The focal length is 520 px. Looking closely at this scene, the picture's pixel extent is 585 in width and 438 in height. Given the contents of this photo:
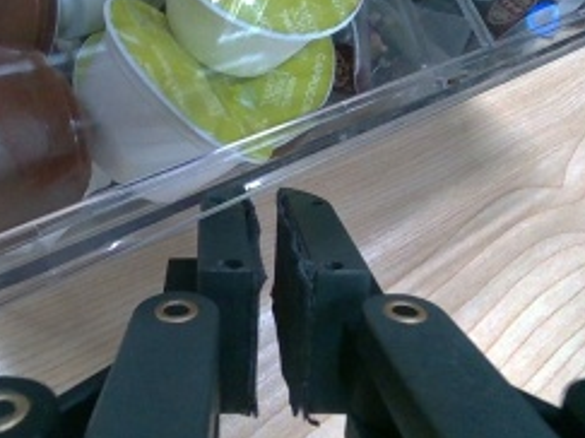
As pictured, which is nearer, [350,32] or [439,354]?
[439,354]

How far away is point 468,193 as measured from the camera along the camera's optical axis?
0.247 meters

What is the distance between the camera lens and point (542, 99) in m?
0.308

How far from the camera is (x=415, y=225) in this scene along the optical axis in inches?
8.86

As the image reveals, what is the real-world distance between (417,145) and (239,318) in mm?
187

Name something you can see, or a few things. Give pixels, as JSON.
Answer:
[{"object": "pulled-out clear drawer", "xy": [78, 234]}]

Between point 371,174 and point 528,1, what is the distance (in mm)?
83

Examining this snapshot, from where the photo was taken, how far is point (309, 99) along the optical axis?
0.491 ft

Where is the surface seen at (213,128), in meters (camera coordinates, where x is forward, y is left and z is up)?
(0.114, 0.018, 0.020)

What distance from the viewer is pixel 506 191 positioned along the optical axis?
25.6 cm

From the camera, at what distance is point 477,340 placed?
20.3 cm

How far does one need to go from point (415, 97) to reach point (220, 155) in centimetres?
6.2

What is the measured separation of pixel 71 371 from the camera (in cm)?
14.7

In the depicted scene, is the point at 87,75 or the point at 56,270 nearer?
the point at 56,270

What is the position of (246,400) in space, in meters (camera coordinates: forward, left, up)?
(0.088, 0.008, -0.031)

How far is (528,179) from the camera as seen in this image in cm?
26.6

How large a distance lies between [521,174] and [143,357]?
24.0cm

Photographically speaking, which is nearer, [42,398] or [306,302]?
[42,398]
